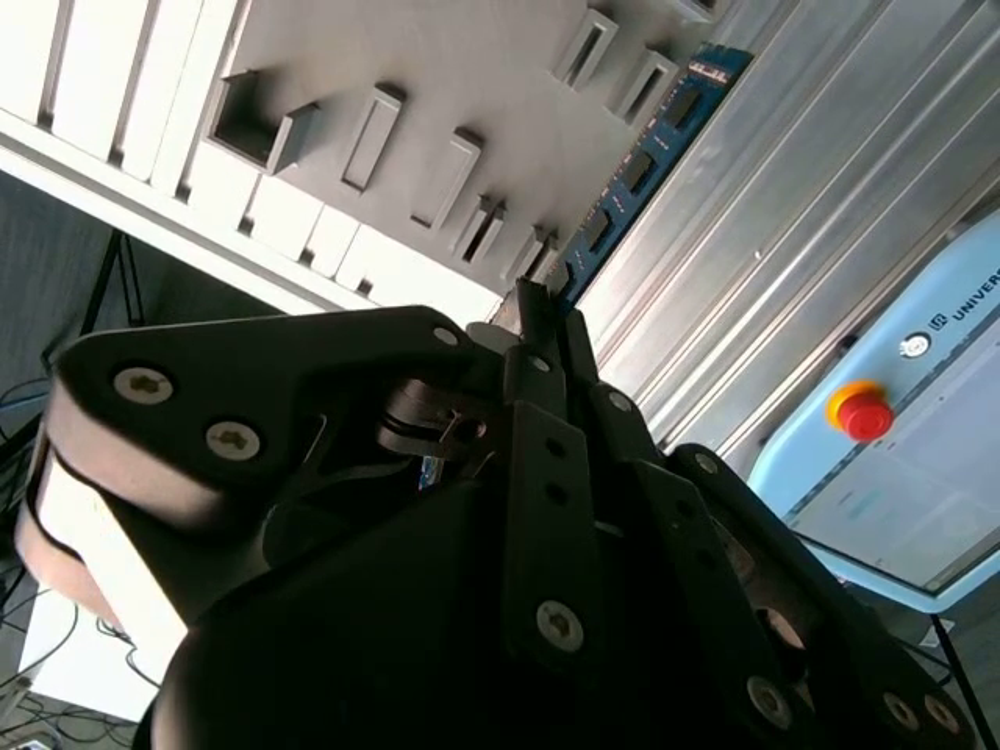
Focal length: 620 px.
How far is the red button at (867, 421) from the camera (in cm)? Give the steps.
Physical span ≈ 2.8 cm
Edge pixels: (855, 396), (876, 438)
Span in the image = √((876 - 855)² + (438 - 396)²) = 47 px
Distance = focal length · physical span / span in the image = 620 · 2.8 / 47 = 36.9 cm
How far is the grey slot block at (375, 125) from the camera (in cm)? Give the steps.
Physical span ≈ 5.7 cm
Edge pixels: (349, 185), (391, 89)
Span in the image = √((391 - 349)² + (185 - 89)²) = 105 px
Distance = focal length · physical span / span in the image = 620 · 5.7 / 105 = 33.7 cm
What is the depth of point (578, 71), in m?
0.305
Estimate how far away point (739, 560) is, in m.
0.108
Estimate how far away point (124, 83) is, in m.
0.334
